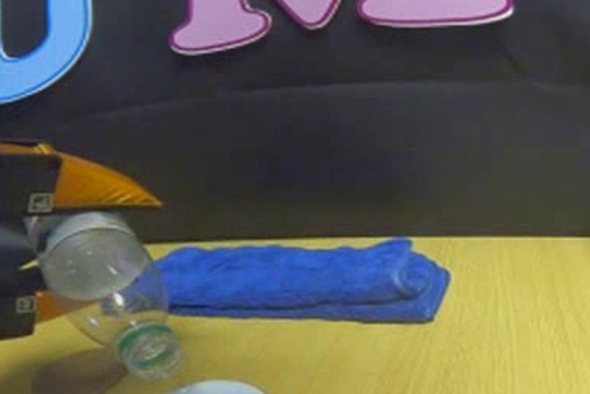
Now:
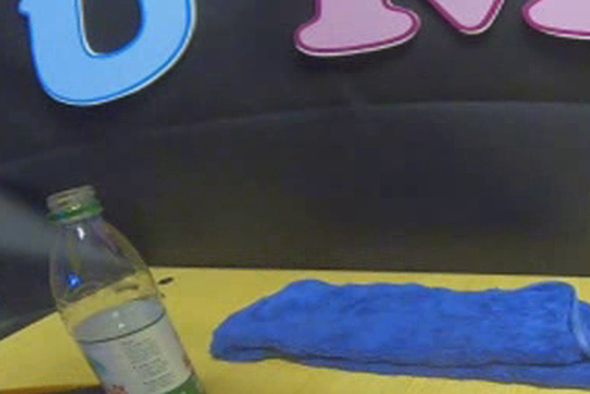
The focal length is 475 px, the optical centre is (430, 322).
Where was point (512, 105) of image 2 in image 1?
[350, 86]
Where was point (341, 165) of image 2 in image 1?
[212, 148]
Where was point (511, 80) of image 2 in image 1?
[352, 65]
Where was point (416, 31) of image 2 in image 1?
[268, 29]
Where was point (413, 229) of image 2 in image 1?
[273, 201]
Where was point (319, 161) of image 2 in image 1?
[194, 145]
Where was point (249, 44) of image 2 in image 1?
[133, 45]
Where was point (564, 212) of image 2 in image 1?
[401, 177]
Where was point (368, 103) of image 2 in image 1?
[232, 93]
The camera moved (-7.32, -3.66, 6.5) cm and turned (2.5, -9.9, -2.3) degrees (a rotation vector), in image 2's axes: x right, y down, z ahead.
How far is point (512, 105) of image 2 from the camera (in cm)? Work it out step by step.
In image 1: (350, 86)
Lens distortion: too large to triangulate
Depth ≈ 39.0 cm
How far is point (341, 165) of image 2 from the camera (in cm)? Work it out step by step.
In image 1: (212, 148)
Lens distortion: too large to triangulate
Depth ≈ 48.1 cm
